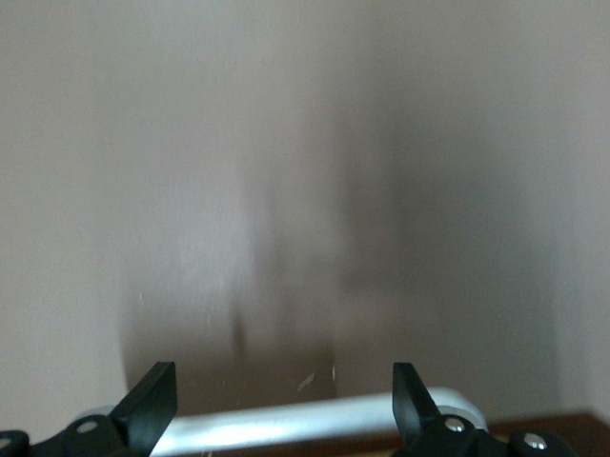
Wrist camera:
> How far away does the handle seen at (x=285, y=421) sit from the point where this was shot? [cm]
23.5 centimeters
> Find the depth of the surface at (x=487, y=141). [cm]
30.0 centimeters
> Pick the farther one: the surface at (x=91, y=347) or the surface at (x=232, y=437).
the surface at (x=91, y=347)
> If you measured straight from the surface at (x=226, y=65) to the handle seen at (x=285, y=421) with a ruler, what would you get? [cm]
26.4 centimeters
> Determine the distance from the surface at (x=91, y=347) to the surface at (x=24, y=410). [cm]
7.5 centimeters
